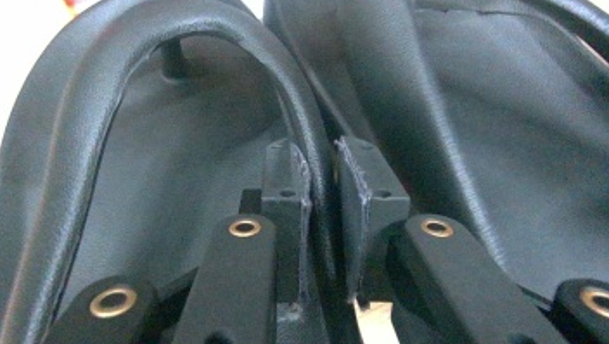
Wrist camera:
Looking through the camera, pixel x=139, y=135 is about 0.161 m away.
Of pixel x=113, y=73 and pixel x=32, y=37, the more remote from the camera is pixel x=32, y=37.
The camera sees pixel x=334, y=277 at a depth of 0.091 m.
